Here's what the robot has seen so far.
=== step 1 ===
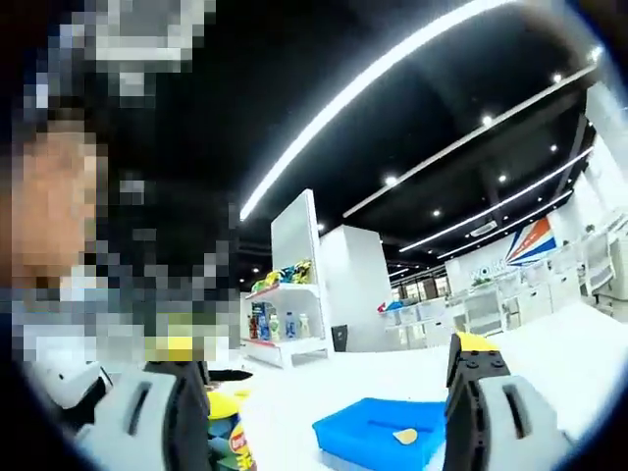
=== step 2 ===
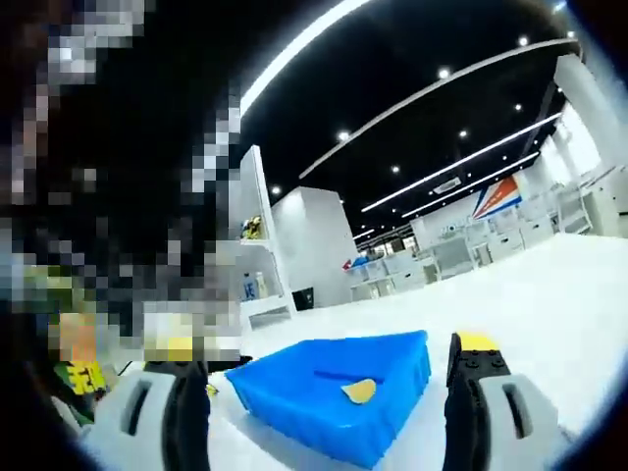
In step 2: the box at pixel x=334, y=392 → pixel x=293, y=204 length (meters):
3.21
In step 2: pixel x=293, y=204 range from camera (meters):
3.32
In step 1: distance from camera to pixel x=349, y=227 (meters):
3.60
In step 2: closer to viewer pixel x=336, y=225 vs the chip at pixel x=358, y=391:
chip at pixel x=358, y=391
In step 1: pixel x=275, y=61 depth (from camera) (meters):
1.33
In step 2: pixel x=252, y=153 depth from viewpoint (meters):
1.51
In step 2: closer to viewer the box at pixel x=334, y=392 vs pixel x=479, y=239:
box at pixel x=334, y=392
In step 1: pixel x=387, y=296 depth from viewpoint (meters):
3.32
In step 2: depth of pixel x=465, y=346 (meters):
0.07
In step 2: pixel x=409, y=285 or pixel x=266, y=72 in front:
pixel x=266, y=72
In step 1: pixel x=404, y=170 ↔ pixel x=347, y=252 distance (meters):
1.54
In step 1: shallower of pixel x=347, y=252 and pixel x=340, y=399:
pixel x=340, y=399
